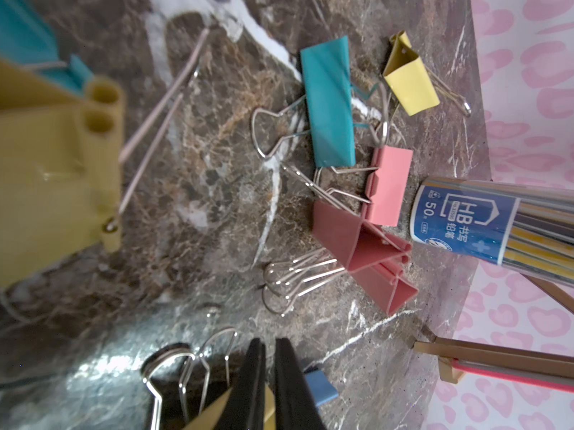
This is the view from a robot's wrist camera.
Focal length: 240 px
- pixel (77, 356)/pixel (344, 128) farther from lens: Pixel (344, 128).
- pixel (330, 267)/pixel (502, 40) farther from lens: Pixel (502, 40).
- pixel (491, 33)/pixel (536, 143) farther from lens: Pixel (536, 143).
